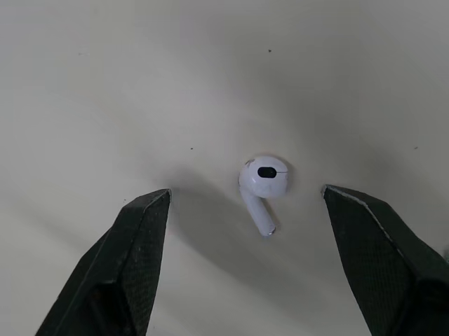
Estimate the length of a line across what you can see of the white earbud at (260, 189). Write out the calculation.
Real span ≈ 2.5 cm
Edges: (252, 218), (271, 155)
Span in pixels = √((271 − 252)² + (218 − 155)²) = 66 px
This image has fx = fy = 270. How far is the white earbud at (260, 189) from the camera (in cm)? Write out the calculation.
Distance from the camera = focal length × real span ÷ span in pixels = 270 × 2.5 ÷ 66 = 10.2 cm
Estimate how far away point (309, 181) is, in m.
0.101
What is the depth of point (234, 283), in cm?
11.6
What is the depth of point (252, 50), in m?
0.087
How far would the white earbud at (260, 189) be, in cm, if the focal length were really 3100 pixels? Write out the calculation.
Distance from the camera = focal length × real span ÷ span in pixels = 3100 × 2.5 ÷ 66 = 117.4 cm
